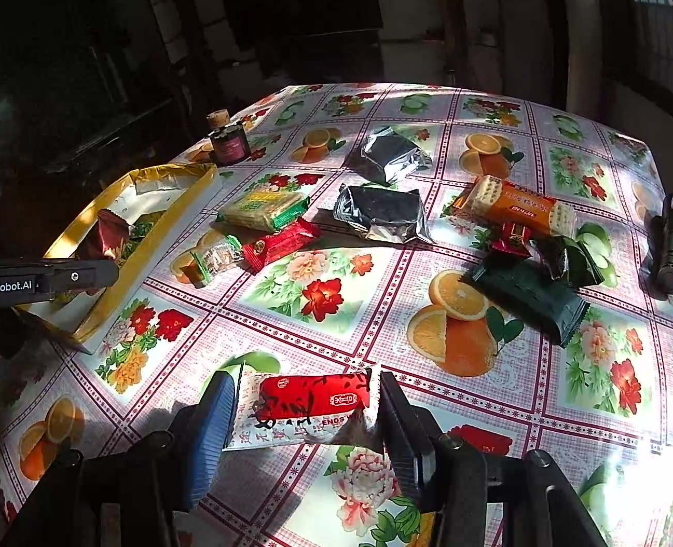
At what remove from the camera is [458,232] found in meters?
0.279

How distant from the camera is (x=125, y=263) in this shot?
0.851 ft

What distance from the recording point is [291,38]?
2.041 meters

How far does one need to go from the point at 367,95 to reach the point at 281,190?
27.6cm

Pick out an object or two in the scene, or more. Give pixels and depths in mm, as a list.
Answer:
- red-and-white packet (306, 404): 101 mm

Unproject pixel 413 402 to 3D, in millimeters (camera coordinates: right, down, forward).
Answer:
(47, 75, 174)

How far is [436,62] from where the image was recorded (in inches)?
72.51

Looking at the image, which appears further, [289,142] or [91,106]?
[91,106]

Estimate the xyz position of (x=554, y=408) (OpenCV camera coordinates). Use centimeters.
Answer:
(13.9, 8.0, 15.2)

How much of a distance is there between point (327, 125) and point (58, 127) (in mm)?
3234

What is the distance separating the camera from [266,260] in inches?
10.64

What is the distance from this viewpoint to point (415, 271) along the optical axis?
249 millimetres

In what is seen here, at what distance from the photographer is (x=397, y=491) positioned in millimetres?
136

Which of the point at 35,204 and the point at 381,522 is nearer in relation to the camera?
the point at 381,522

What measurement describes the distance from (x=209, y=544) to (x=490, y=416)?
0.578 feet

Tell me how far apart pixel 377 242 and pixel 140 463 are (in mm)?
251

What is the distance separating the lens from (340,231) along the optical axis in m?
0.299
